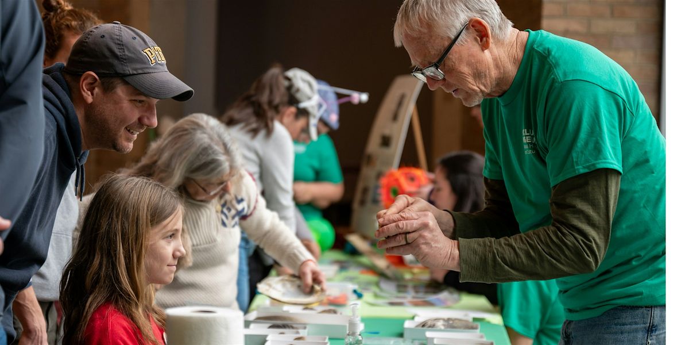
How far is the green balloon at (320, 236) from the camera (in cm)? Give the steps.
Edge pixels: (314, 217), (330, 249)
Actual size ~ 22.7 cm
Apparent size = sqrt((330 - 314)**2 + (249 - 217)**2) = 36 px
Focal length ~ 700 px
Depth = focal length * actual size / apparent size = 700 * 22.7 / 36 = 441.4 cm
